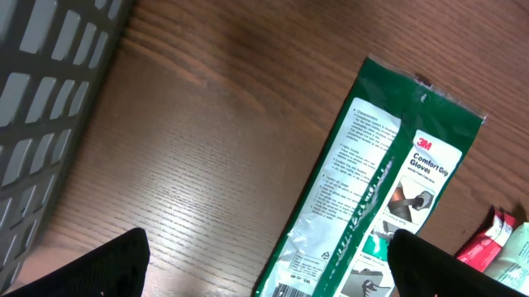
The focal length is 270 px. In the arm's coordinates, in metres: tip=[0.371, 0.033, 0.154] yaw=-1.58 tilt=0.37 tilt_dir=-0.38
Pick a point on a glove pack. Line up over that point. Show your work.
Glove pack: pixel (376, 198)
Where the gripper would land: (241, 165)
Error right in the picture ≈ 0.129 m
Error up in the picture ≈ -0.030 m
Picture right, in the arm's axes = (cos(yaw), sin(yaw)) = (cos(-1.58), sin(-1.58)) = (-0.009, -1.000)
Picture up, in the arm's axes = (-sin(yaw), cos(yaw)) = (1.000, -0.009)
Move = error right * picture right + error up * picture up = 0.129 * (-0.009, -1.000) + (-0.030) * (1.000, -0.009) = (-0.031, -0.129) m
New position = tip + move = (0.371, 0.033) + (-0.031, -0.129) = (0.340, -0.096) m
Distance to move = sqrt((-0.031)^2 + (-0.129)^2) = 0.133 m
Lined up before moving (within 0.02 m)? 0.133 >= 0.02, so no
